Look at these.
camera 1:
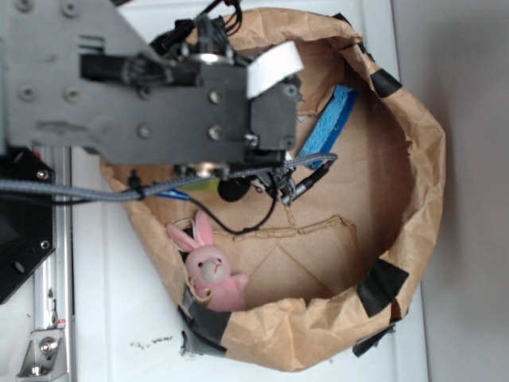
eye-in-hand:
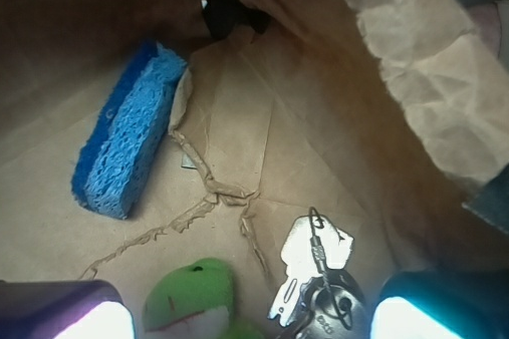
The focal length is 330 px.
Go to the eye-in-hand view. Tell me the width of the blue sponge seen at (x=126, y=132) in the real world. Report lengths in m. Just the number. 0.029
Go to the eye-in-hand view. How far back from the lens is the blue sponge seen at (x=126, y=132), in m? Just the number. 0.127
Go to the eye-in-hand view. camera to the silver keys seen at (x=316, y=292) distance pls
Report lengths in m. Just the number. 0.148
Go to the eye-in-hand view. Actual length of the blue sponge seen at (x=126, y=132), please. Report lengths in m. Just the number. 0.073
